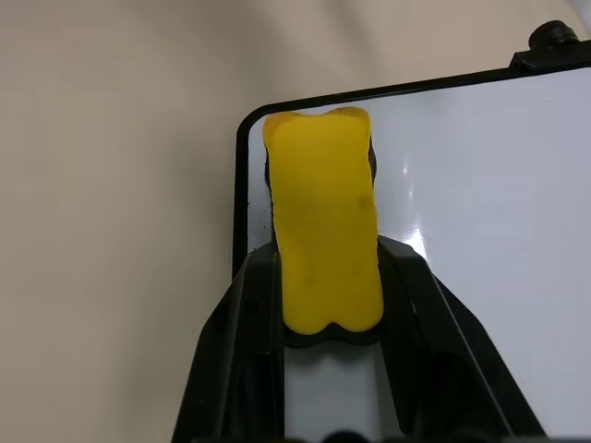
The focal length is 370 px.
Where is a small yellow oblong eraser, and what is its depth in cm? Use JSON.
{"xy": [324, 226], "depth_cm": 9.2}
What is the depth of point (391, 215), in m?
0.110
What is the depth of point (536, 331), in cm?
9.1
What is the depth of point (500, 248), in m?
0.100
